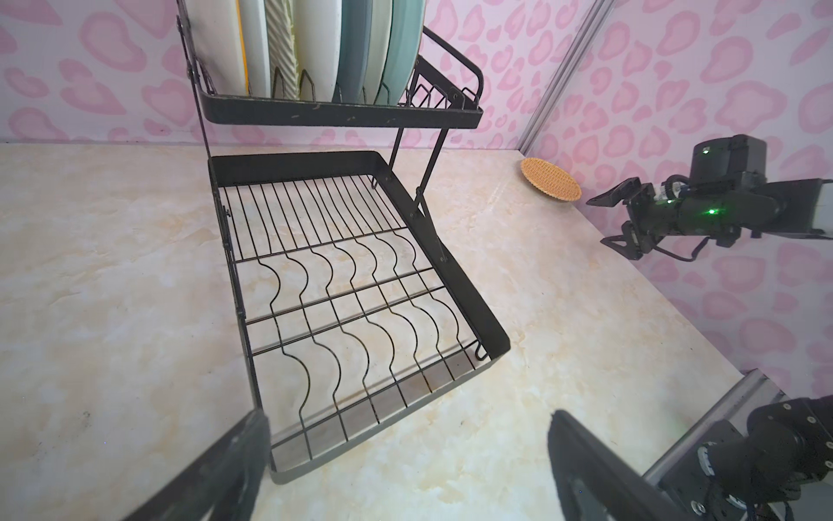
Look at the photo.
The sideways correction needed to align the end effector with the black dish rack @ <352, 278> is 7.5 cm to the left.
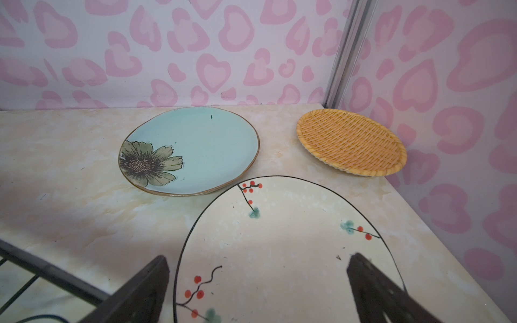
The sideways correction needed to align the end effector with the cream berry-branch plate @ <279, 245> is 2.5 cm to the right.
